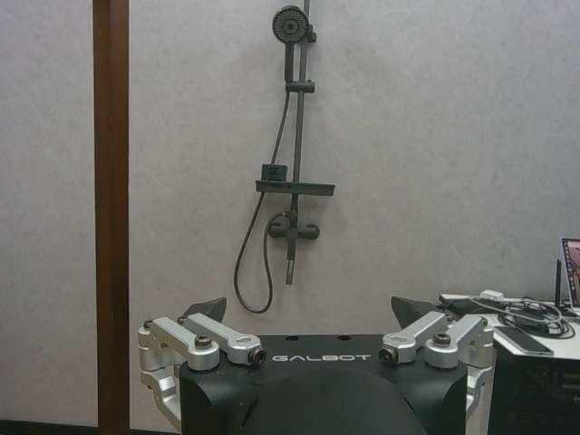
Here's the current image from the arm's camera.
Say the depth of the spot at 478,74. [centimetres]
124.9 centimetres

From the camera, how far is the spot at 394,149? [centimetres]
128.8 centimetres

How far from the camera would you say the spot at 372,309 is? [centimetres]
134.9 centimetres

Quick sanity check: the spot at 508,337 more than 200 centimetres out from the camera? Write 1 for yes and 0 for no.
0

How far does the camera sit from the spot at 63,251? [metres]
1.377 metres

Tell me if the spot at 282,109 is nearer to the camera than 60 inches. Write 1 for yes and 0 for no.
1

